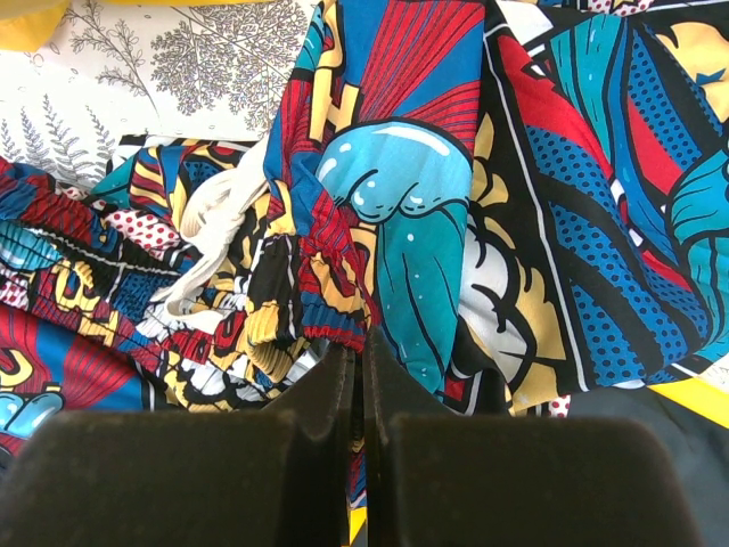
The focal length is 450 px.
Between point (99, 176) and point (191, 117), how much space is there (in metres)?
0.075

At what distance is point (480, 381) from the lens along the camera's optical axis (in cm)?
17.5

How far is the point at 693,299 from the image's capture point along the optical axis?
0.162 m

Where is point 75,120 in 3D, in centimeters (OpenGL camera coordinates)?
(-17.8, 9.8, -27.3)

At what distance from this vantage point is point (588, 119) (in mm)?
187

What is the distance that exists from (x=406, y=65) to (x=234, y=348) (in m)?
0.145

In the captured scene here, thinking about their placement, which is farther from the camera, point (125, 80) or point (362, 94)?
point (125, 80)

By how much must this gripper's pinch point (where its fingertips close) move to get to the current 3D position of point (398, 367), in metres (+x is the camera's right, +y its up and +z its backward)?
(0.009, -0.002, 0.045)

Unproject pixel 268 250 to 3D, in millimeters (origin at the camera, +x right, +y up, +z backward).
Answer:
(-30, 9, -141)

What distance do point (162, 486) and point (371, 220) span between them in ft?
0.458

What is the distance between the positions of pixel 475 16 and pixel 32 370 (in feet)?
0.894

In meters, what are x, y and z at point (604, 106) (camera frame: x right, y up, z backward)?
(0.103, 0.074, -0.190)

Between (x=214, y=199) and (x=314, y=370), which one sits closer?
(x=314, y=370)

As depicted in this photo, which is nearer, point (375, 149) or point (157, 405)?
point (375, 149)

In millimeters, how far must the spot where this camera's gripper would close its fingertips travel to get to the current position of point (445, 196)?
60

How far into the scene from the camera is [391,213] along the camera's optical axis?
0.165 m

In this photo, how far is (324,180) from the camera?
0.165 meters

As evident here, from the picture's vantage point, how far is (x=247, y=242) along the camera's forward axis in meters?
0.227

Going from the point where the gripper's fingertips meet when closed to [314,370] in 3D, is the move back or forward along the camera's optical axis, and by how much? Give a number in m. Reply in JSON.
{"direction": "back", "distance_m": 0.048}

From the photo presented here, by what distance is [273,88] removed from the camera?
0.243 metres

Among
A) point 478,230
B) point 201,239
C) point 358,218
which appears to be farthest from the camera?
point 201,239

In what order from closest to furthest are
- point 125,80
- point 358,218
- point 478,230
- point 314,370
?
point 314,370
point 358,218
point 478,230
point 125,80

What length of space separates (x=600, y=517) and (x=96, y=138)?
1.049 ft

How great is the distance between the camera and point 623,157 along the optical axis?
0.187 meters

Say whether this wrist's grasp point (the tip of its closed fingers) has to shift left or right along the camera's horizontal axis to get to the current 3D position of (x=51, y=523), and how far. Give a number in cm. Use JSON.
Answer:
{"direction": "left", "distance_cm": 2.0}

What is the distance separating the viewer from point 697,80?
0.197m

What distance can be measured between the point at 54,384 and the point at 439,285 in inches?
8.50
